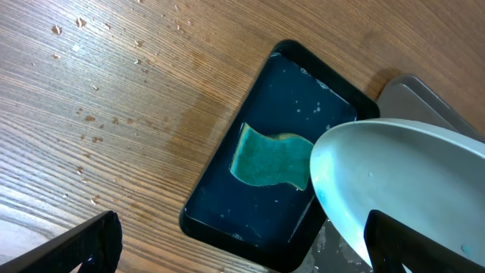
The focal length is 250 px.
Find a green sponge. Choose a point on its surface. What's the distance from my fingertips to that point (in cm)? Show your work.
Where the fingertips would meet: pixel (240, 224), depth ≈ 9.5 cm
Green sponge: pixel (270, 163), depth ≈ 31.4 cm
Forward = object depth - fingertip depth = 31.4 - 9.5 = 21.9 cm
Right of the fingertips ≈ 3.6 cm
Down from the fingertips ≈ 0.0 cm
Total distance = sqrt(forward^2 + right^2 + down^2) = sqrt(21.9^2 + 3.6^2 + 0.0^2) = 22.2 cm
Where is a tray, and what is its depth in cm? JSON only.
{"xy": [260, 222], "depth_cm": 35.6}
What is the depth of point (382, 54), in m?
0.377
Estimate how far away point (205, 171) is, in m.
0.324
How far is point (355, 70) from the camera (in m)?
0.368
